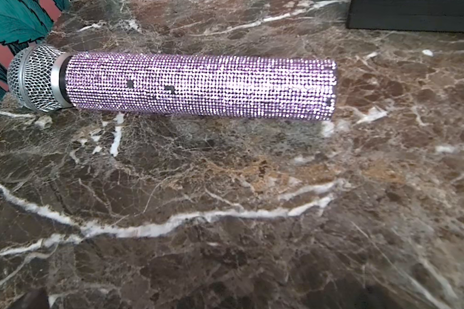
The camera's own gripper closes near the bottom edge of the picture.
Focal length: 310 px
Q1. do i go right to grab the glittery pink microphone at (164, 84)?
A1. No.

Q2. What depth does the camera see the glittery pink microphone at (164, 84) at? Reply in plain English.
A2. In this image, the depth of the glittery pink microphone at (164, 84) is roughly 20.8 cm.

